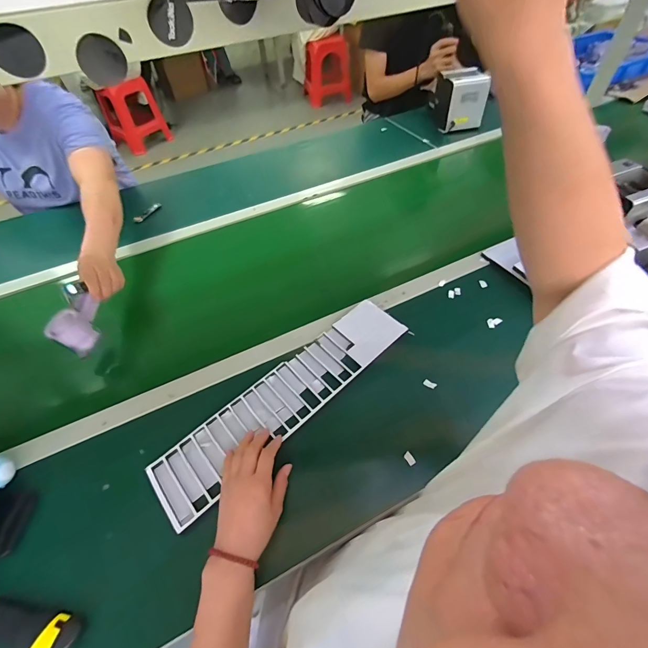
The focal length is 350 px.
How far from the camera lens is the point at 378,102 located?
1.456 meters

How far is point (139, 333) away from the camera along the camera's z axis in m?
0.729

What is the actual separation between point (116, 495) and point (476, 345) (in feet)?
2.051

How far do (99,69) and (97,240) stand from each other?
0.454m

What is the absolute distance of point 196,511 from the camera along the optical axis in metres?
0.472

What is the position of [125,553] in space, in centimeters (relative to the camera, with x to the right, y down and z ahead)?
(-26.2, 30.3, 46.2)

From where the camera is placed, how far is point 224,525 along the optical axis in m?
0.437

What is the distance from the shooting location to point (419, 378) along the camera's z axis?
1.929 feet

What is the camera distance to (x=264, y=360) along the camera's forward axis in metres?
0.624

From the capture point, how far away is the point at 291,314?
843 millimetres

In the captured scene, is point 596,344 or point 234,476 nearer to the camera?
point 596,344

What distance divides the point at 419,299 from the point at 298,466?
1.309ft

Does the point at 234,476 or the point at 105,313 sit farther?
the point at 105,313

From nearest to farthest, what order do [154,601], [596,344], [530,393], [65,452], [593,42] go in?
[596,344] → [530,393] → [154,601] → [65,452] → [593,42]

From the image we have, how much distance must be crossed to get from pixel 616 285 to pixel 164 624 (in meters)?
0.616

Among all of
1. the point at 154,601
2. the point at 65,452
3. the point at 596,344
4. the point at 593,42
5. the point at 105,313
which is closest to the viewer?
the point at 596,344

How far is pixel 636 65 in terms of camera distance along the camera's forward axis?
52.97 inches

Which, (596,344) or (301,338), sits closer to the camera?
(596,344)

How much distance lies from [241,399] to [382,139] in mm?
1046

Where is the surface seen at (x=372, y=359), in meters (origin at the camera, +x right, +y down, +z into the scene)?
(0.085, 0.062, 0.608)

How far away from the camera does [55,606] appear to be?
16.72 inches

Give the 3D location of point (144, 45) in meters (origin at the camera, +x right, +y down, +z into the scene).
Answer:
(-0.155, -0.240, 0.295)

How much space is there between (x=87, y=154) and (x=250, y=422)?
2.367 ft
